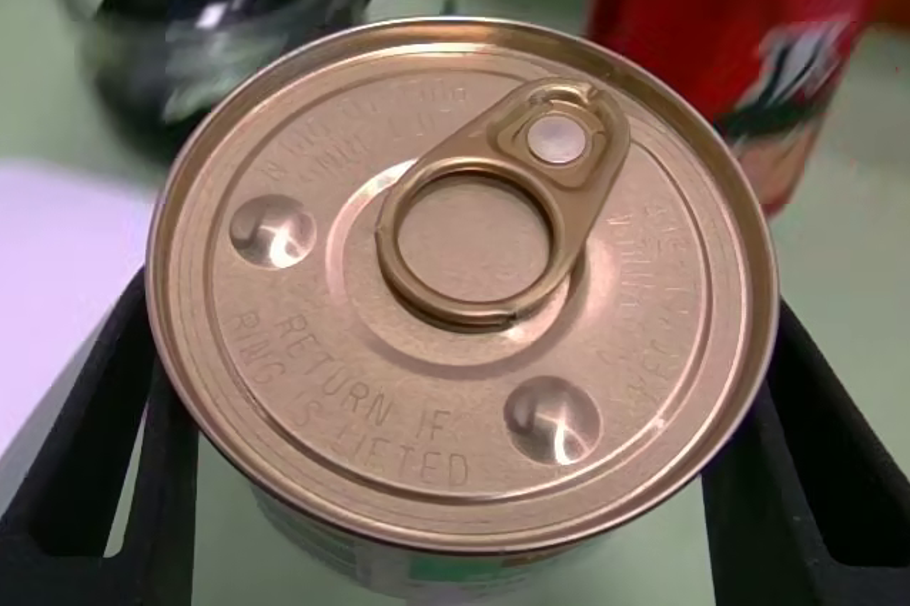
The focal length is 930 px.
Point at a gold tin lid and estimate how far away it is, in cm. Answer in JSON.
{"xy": [465, 275], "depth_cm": 9.6}
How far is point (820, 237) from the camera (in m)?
0.23
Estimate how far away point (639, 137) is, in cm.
10.8
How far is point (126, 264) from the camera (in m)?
0.20
